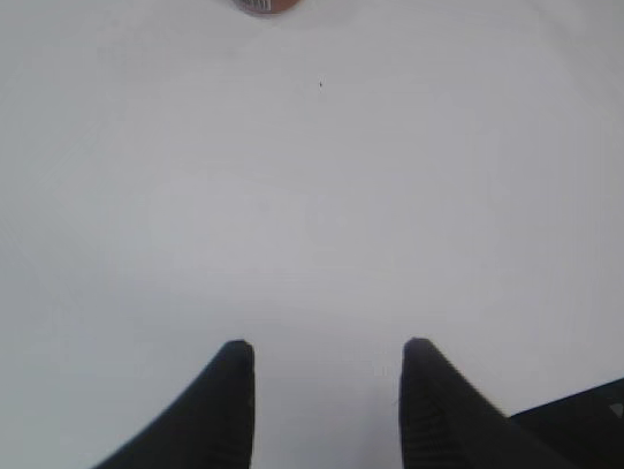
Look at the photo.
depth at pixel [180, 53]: 0.349 m.
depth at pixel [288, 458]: 0.326 m.
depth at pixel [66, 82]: 0.346 m.
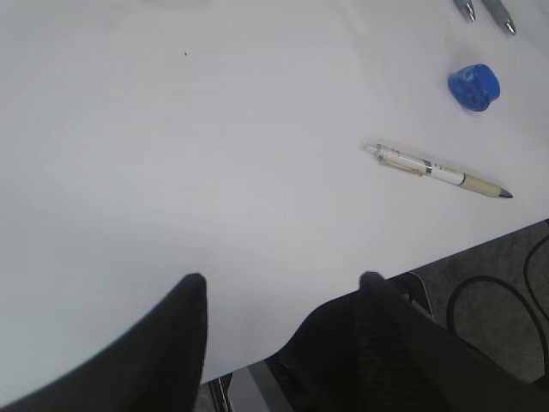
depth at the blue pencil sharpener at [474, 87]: 0.368 m.
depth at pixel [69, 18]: 0.324 m.
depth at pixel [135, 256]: 0.321 m.
